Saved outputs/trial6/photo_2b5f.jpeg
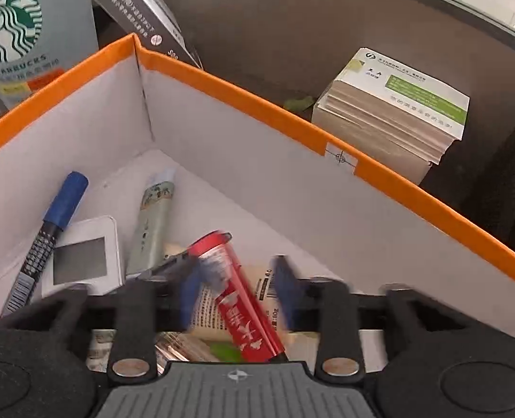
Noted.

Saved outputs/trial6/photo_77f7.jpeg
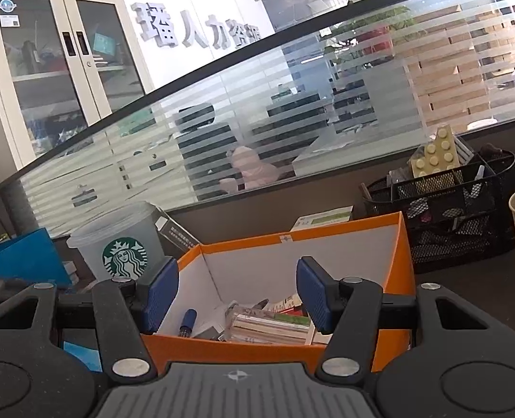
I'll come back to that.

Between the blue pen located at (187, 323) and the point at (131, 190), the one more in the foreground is the blue pen located at (187, 323).
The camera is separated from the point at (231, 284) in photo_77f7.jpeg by 495 mm.
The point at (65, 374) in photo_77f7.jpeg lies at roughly 51 mm from the camera.
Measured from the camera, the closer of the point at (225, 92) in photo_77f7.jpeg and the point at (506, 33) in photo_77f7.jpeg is the point at (506, 33) in photo_77f7.jpeg.
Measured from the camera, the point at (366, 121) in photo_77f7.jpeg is 482 mm away.
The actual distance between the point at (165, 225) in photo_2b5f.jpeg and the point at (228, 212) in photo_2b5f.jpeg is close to 44 mm.
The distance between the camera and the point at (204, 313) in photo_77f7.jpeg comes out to 488 mm.
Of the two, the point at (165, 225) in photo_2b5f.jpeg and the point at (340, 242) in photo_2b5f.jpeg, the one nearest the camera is the point at (340, 242) in photo_2b5f.jpeg.
